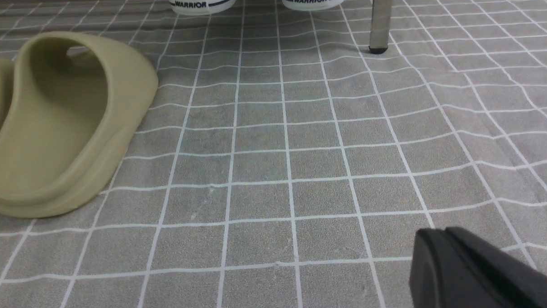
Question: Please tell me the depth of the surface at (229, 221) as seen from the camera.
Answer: 29.9 cm

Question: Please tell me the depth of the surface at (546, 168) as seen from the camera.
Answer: 32.4 cm

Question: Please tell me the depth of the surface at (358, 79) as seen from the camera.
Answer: 44.5 cm

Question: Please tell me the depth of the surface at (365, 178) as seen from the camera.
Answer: 32.6 cm

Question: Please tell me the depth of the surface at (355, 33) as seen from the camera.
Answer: 53.2 cm

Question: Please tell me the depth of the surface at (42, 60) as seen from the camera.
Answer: 39.1 cm

